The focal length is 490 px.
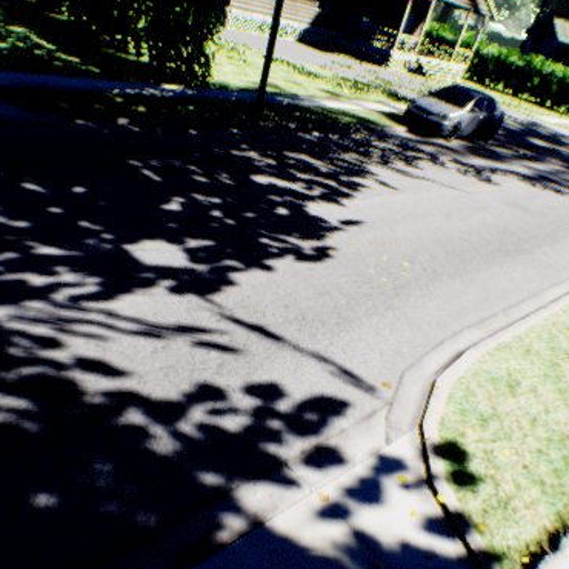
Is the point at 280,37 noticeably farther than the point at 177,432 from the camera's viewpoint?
Yes

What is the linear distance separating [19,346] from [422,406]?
4212mm

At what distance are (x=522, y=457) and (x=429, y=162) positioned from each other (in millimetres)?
12186

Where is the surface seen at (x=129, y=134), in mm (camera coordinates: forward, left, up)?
(10847, 3276, 3080)

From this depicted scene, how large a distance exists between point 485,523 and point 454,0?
40361 millimetres

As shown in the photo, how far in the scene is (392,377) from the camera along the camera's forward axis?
5700 mm

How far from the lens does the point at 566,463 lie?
5.01 meters

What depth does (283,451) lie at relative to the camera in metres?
4.31

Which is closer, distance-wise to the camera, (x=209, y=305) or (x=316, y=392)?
(x=316, y=392)

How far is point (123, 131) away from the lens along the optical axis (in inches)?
430

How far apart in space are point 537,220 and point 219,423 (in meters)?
11.6

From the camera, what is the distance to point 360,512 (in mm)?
3916

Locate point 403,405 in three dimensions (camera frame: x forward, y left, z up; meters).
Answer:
(5.30, -1.31, -1.34)

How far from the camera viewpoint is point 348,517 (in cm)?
385

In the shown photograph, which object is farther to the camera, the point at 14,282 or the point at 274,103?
the point at 274,103

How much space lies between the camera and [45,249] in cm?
622

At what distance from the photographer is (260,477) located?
157 inches

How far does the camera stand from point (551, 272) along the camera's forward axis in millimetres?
10133

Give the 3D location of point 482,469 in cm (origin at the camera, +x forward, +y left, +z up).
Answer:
(462, -192, -181)

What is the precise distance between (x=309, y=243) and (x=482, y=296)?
3012 mm

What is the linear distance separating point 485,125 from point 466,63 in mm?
25298

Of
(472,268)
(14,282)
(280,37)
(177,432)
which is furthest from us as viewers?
(280,37)

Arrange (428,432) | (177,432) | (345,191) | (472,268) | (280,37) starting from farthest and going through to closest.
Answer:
(280,37)
(345,191)
(472,268)
(428,432)
(177,432)
